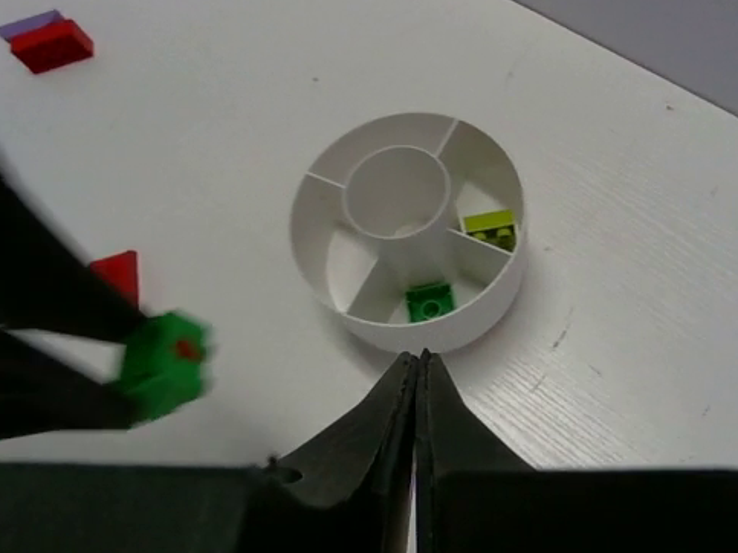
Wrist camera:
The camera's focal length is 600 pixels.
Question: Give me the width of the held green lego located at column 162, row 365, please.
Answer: approx. 38 millimeters

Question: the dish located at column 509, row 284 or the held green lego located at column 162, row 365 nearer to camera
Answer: the held green lego

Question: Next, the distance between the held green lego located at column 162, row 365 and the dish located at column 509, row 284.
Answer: approx. 208 millimeters

